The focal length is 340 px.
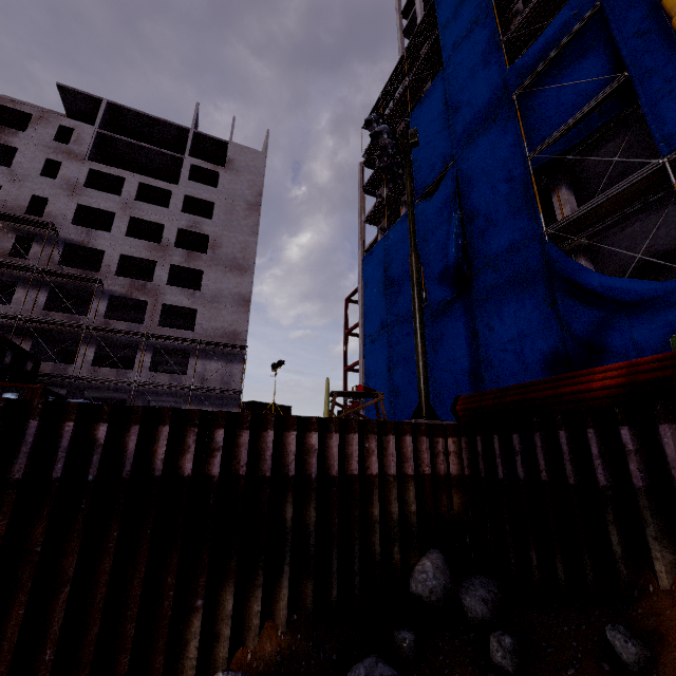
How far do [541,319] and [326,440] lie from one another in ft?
34.9

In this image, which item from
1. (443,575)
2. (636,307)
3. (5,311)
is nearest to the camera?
(443,575)

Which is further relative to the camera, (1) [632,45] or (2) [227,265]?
(2) [227,265]

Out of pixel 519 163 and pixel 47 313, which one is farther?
pixel 47 313

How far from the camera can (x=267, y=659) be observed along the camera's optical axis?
5.79 metres

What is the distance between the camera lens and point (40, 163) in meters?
29.3

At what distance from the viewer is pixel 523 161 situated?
15422mm

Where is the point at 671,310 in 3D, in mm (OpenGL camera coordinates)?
(9520, 800, -9656)

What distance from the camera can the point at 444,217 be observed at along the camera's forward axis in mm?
19719

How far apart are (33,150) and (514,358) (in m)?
41.0

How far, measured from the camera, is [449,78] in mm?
21844

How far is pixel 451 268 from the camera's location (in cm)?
1825

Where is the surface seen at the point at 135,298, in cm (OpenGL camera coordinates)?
(-1743, 341, -2912)

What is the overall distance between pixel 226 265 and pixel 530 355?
92.9ft

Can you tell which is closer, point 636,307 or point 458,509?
point 458,509

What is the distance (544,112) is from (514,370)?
38.7 ft

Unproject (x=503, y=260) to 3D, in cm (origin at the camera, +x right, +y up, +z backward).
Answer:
(766, 360, -1567)

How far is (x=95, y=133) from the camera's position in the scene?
106ft

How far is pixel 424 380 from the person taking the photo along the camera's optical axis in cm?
1003

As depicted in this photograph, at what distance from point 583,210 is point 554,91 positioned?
6545 mm

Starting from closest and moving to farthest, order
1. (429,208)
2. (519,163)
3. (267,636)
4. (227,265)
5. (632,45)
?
(267,636)
(632,45)
(519,163)
(429,208)
(227,265)

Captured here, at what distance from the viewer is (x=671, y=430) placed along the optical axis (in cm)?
477

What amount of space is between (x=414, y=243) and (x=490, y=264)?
6.66 meters
